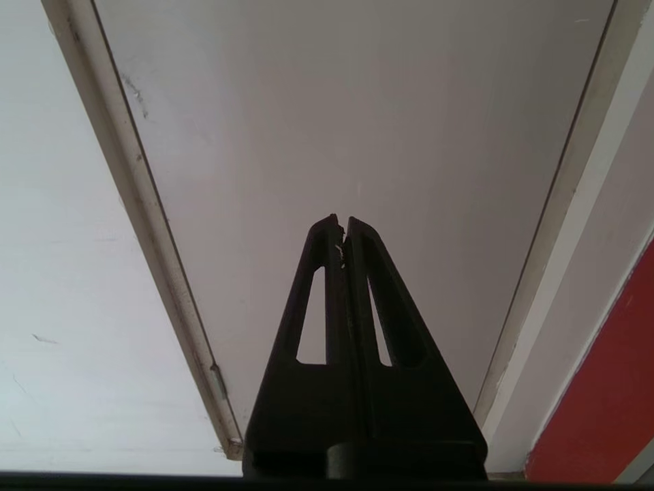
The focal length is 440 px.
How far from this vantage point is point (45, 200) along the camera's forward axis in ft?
1.74

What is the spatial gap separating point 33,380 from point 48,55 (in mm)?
630

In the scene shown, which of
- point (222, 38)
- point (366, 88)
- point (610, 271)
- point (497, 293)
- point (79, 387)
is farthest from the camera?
point (79, 387)

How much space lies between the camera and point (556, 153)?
53.8 cm

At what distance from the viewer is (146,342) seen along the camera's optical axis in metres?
0.71

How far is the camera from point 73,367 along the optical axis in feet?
2.49

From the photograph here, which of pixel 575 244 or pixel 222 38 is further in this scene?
pixel 575 244

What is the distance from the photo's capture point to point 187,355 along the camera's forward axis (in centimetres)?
74.5

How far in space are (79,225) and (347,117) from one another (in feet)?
1.20

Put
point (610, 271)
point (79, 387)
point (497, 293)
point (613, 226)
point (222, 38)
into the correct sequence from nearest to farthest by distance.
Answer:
point (222, 38)
point (613, 226)
point (610, 271)
point (497, 293)
point (79, 387)

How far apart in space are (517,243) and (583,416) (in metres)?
0.34

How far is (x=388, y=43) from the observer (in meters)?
0.45

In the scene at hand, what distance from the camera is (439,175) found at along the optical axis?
553mm

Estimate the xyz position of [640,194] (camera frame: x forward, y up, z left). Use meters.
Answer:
(0.534, 0.060, -0.368)

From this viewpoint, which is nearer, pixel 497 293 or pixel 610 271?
pixel 610 271

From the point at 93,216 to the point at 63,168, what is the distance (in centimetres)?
7.0

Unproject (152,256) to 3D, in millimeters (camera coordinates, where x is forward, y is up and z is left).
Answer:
(614, -15, 244)

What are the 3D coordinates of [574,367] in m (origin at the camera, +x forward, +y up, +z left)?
(0.748, -0.201, -0.411)

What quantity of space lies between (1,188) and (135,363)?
0.36m

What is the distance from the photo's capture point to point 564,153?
542mm

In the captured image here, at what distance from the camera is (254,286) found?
0.67m

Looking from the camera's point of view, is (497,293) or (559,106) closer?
(559,106)

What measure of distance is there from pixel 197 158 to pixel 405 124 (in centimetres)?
24.8
